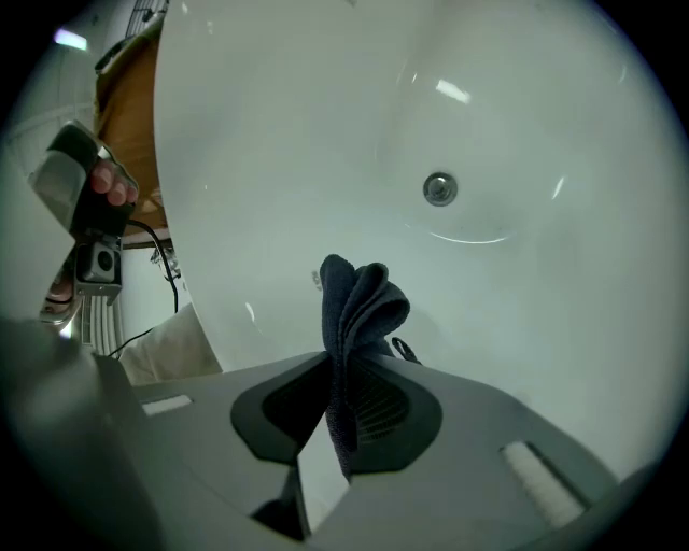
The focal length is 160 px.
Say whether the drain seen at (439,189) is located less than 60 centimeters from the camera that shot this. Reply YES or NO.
YES

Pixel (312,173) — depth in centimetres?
28.4

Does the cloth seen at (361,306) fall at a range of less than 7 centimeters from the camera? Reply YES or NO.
NO

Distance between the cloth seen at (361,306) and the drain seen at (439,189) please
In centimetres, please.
30.8

